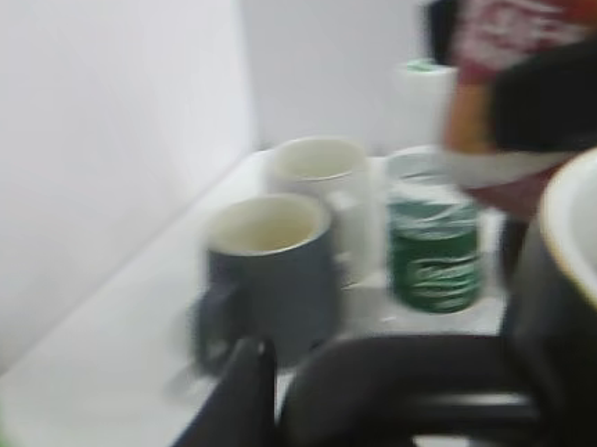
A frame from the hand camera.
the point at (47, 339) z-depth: 478 mm.
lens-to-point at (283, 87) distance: 741 mm.
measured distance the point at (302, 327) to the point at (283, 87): 391 mm.
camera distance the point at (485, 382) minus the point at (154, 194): -523 mm.
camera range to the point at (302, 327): 412 mm.
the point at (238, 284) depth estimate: 395 mm.
